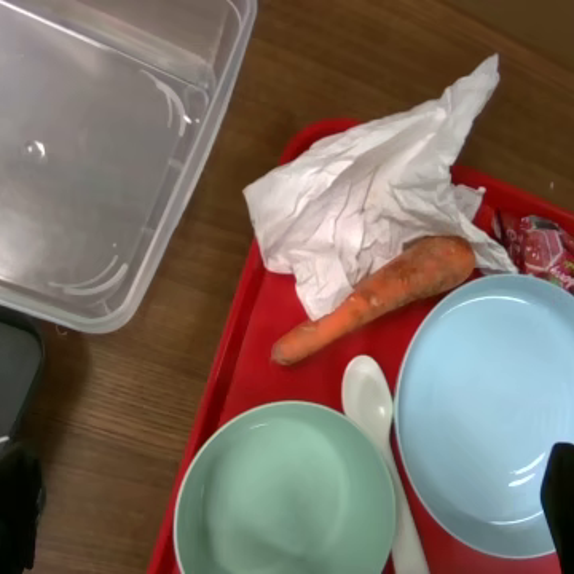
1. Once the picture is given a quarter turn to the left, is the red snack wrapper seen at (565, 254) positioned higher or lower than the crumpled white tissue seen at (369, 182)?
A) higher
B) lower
A)
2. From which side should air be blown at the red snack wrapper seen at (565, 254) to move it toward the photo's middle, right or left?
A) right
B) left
A)
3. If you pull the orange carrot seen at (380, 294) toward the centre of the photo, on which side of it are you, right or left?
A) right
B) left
B)
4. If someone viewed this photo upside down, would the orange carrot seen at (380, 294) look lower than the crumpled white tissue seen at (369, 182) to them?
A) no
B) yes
A)
